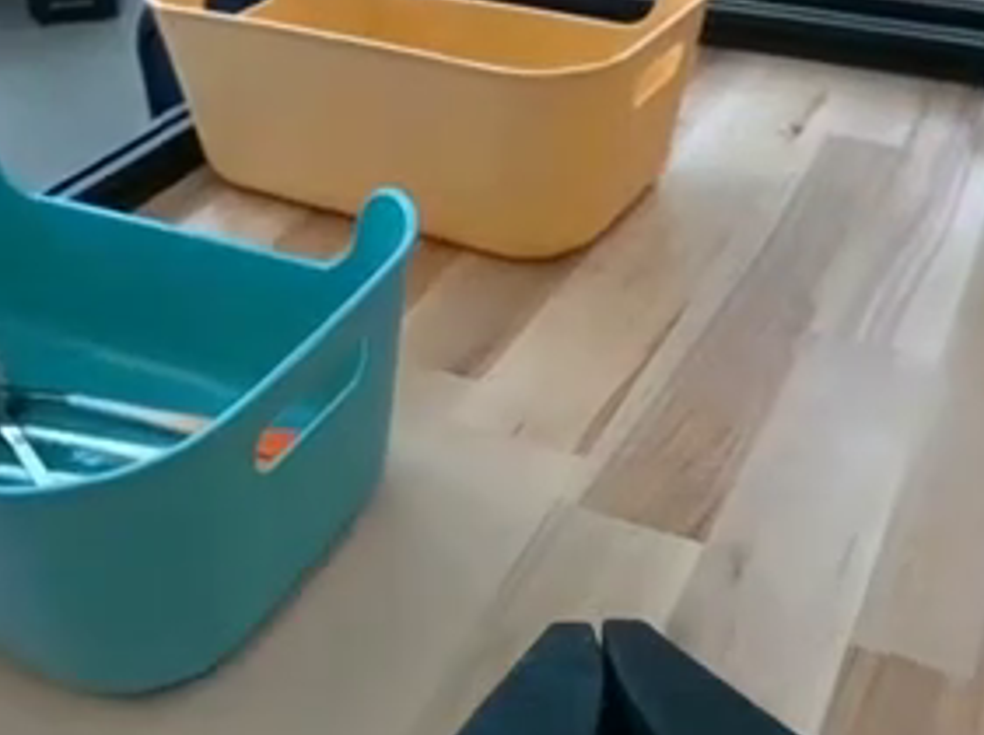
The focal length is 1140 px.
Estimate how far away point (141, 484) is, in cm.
21.4
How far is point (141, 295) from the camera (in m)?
0.36
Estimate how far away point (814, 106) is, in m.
0.54
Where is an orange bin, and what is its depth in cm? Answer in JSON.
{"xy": [369, 85], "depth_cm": 39.7}
